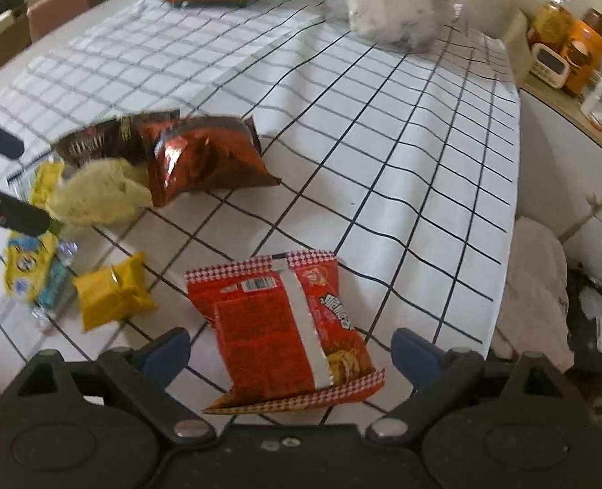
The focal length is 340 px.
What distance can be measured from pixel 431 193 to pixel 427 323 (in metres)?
0.120

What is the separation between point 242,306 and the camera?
0.181m

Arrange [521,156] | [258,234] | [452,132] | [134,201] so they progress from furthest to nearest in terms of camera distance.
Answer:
[521,156] > [452,132] > [258,234] > [134,201]

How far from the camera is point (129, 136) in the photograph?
24.0 centimetres

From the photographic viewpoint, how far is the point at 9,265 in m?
0.186

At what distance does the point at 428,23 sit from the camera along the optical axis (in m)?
0.374

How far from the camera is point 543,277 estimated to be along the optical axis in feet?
1.769

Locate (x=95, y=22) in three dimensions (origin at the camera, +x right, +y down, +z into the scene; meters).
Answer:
(-0.364, -0.403, 0.419)

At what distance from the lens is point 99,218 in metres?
0.194

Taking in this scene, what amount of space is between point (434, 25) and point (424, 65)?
0.067 metres

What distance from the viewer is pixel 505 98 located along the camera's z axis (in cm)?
39.9

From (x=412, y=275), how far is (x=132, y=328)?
0.199m

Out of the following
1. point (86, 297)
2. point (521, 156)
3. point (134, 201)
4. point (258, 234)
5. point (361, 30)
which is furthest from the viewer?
point (521, 156)

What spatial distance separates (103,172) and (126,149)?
0.219 ft

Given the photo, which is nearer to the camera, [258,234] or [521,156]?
[258,234]

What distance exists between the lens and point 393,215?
258mm

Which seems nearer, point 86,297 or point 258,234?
point 86,297

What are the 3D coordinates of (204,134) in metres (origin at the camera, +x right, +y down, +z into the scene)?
(-0.066, -0.076, 0.215)

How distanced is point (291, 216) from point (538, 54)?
55.0cm

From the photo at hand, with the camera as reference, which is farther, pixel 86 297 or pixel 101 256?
pixel 101 256

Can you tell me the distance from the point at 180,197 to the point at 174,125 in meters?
0.057

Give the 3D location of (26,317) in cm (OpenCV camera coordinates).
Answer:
(-20.3, 5.2, 18.3)

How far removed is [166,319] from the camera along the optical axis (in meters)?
0.201
